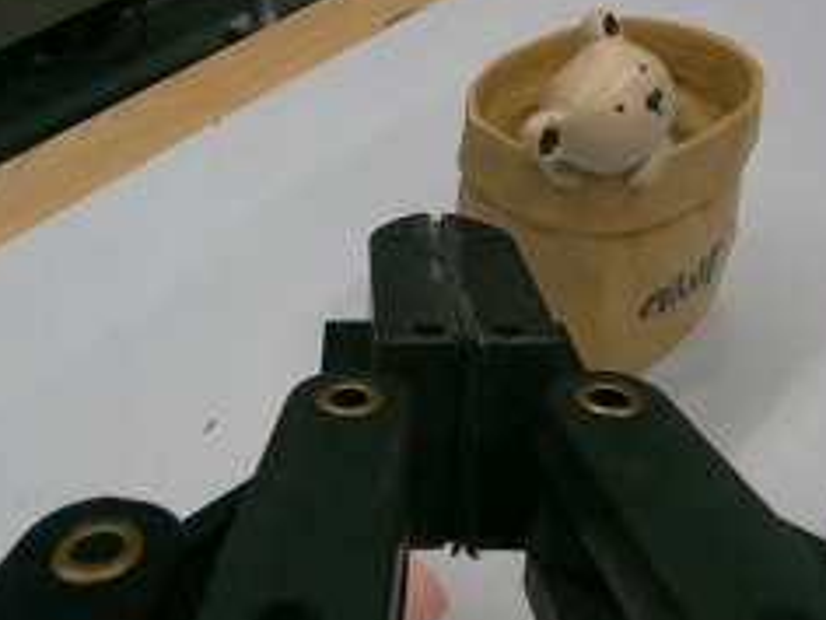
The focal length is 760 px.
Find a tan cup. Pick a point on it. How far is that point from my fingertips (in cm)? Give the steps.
Where the fingertips would meet: at (454, 355), depth ≈ 11.2 cm
Tan cup: at (624, 250), depth ≈ 18.2 cm
Ahead = object depth − fingertip depth = 18.2 − 11.2 = 7.0 cm
Right of the fingertips ≈ 4.8 cm
Down from the fingertips ≈ -2.1 cm
Total distance = √(ahead² + right² + down²) = √(7.0² + 4.8² + (-2.1)²) = 8.7 cm
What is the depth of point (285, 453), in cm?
6.9
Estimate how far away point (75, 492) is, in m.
0.220
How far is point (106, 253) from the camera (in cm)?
29.8
